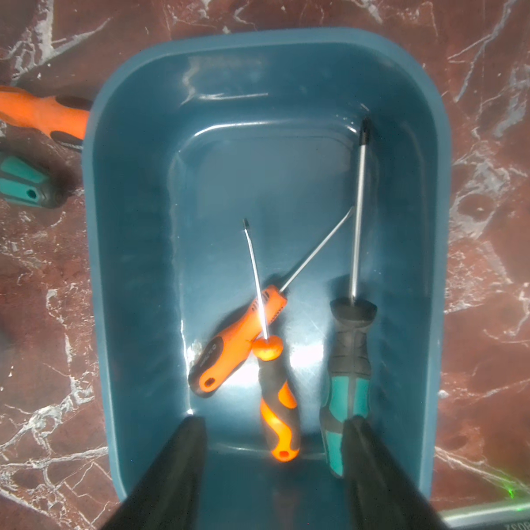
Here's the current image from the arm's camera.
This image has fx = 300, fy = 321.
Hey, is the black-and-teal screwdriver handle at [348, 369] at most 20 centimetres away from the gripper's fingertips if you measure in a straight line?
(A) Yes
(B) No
(A) Yes
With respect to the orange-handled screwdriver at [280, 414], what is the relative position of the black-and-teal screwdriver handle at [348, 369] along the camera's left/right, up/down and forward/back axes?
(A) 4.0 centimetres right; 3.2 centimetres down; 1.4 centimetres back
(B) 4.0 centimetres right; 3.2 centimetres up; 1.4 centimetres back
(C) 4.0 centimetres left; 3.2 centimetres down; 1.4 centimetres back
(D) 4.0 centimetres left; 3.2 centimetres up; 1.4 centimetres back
(B) 4.0 centimetres right; 3.2 centimetres up; 1.4 centimetres back
